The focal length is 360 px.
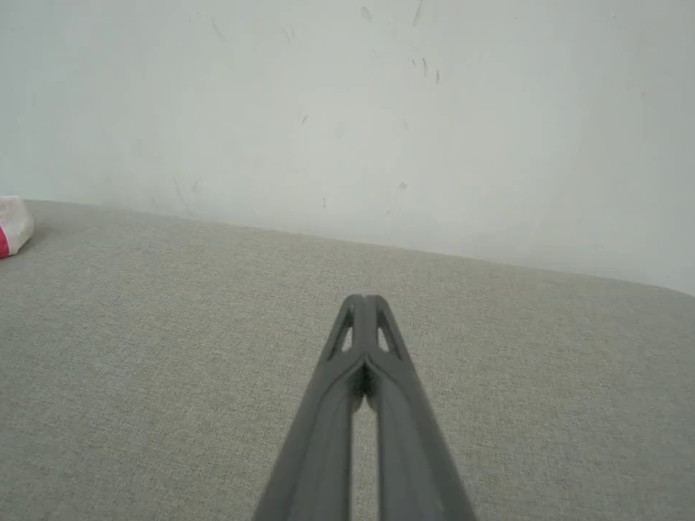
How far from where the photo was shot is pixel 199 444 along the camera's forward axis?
0.215 metres

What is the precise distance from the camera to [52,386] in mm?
251

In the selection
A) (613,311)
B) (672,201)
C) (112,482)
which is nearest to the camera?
(112,482)

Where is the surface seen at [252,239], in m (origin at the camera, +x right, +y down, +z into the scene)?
(-0.121, -0.027, 0.469)

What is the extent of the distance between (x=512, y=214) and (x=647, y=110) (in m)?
0.198

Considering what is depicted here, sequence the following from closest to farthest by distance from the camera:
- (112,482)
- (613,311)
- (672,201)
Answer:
(112,482), (613,311), (672,201)

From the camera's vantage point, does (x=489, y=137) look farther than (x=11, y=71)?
No

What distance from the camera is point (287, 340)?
11.53 inches

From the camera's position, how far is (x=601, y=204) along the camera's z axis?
0.483m

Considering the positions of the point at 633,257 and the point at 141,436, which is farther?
the point at 633,257

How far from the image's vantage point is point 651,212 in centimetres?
46.9

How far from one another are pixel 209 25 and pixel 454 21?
12.71 inches

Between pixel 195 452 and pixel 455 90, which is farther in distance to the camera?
pixel 455 90

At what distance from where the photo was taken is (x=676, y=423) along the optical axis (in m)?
0.230

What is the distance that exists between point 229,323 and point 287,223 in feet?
1.083

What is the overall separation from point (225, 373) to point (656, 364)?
1.162ft

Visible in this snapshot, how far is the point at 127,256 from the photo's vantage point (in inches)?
16.49

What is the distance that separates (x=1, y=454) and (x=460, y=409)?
29.1 cm

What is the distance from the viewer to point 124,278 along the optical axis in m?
0.373

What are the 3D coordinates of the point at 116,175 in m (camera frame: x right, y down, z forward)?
(-0.407, -0.149, 0.660)

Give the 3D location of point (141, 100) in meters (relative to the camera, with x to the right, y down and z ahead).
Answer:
(-0.317, -0.246, 0.583)

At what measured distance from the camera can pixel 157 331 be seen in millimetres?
299

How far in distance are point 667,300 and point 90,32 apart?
32.96 inches
